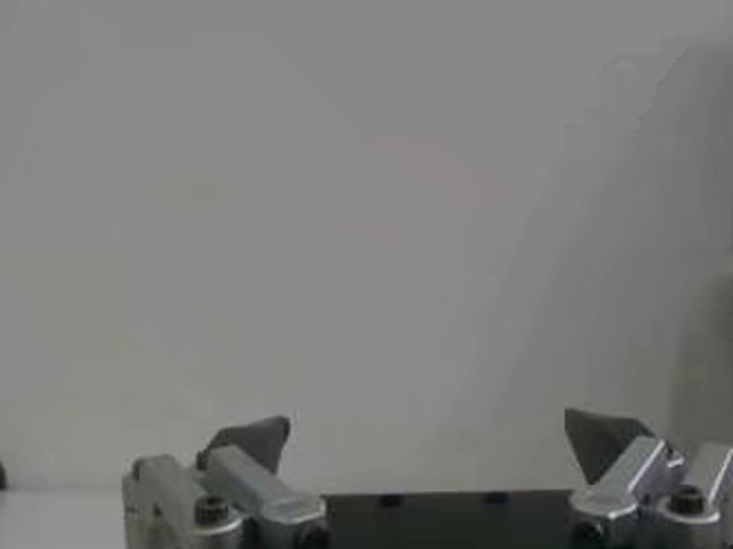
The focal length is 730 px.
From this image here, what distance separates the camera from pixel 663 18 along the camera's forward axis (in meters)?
0.730

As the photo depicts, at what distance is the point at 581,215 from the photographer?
714 mm

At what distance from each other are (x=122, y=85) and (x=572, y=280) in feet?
1.458

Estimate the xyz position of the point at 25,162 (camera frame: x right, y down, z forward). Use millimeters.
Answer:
(-261, -86, 573)

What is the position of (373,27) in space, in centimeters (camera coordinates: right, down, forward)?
(0.7, -21.8, 64.5)

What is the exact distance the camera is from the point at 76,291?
58.9 cm

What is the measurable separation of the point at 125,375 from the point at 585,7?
1.790 ft

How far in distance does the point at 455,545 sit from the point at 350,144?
52.9 cm

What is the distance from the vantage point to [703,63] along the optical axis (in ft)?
2.450

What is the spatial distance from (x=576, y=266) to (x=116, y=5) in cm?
47.3

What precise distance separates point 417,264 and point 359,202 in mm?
78

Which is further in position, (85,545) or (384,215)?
(384,215)

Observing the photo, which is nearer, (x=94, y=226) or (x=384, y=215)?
(x=94, y=226)

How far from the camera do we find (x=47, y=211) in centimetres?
58.0

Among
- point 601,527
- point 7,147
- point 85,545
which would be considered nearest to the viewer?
point 601,527

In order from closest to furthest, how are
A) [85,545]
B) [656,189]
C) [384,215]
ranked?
[85,545] → [384,215] → [656,189]

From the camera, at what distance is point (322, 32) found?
632mm

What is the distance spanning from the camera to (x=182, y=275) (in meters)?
0.611

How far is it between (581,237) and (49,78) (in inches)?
19.37

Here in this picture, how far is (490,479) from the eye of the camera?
0.696 metres

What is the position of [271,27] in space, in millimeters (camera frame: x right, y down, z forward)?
(-79, -208, 620)

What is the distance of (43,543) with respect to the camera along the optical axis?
466 mm

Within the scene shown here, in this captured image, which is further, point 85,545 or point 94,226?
point 94,226
